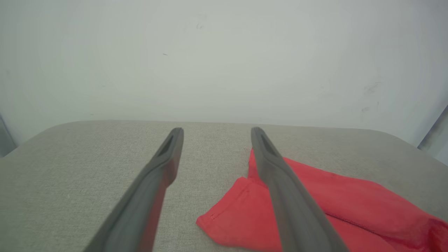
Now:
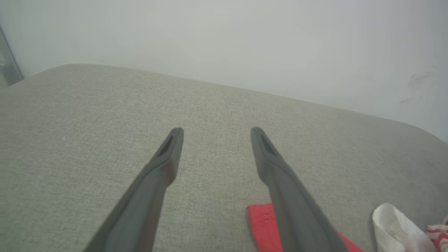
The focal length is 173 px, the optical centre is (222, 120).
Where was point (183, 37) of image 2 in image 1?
[163, 85]
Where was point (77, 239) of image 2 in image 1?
out of view
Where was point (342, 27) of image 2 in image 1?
[295, 59]
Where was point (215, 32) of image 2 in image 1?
[190, 77]
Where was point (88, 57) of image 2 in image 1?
[76, 113]
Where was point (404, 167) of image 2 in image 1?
[361, 172]
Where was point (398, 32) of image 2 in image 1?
[342, 55]
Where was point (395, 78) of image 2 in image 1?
[351, 92]
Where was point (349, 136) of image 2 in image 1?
[313, 152]
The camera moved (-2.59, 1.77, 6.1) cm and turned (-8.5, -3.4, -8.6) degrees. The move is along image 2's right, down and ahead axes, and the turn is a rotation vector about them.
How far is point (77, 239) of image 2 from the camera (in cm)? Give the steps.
Same point in image 1: out of view, so can't triangulate
Depth by eye ≈ 13.6 cm
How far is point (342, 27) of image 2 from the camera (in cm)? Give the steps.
Same point in image 1: (295, 59)
Lens distortion: too large to triangulate
Depth by eye ≈ 49.8 cm
